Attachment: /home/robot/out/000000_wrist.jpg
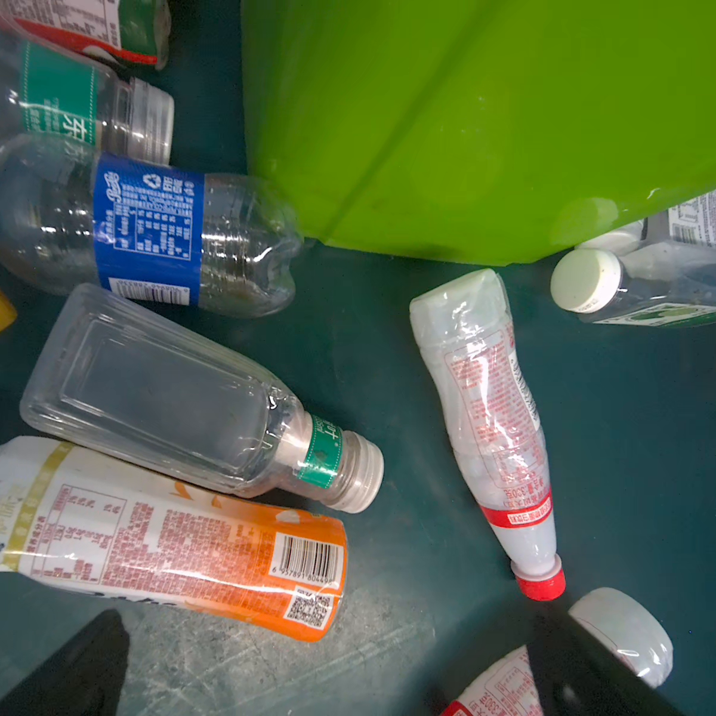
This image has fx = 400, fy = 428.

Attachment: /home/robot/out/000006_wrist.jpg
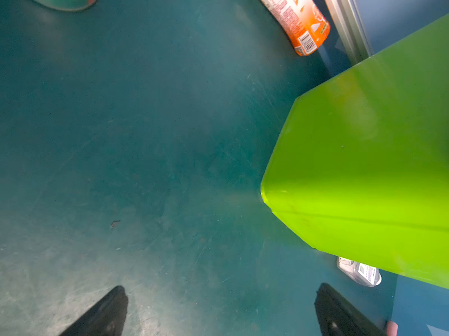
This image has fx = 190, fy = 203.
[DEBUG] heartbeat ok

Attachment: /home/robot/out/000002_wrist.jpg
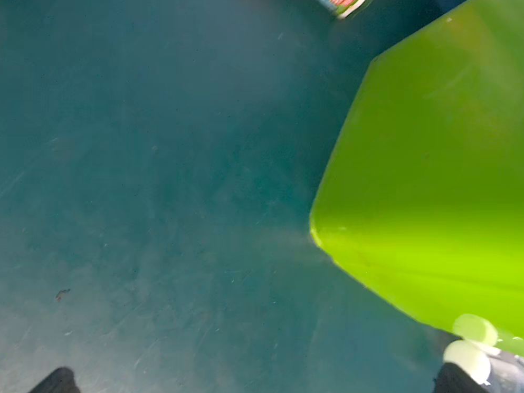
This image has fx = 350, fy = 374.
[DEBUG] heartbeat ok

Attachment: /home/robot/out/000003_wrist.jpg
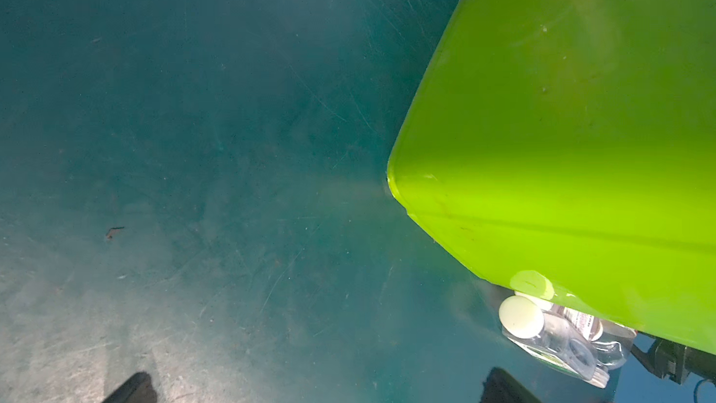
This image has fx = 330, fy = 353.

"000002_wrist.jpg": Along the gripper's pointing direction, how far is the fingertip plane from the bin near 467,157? That'd be 137 millimetres.
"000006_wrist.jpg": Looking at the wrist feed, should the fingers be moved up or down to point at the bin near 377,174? That's a move up.
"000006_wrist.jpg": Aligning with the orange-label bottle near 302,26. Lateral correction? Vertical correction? That's 142 millimetres to the right and 168 millimetres up.
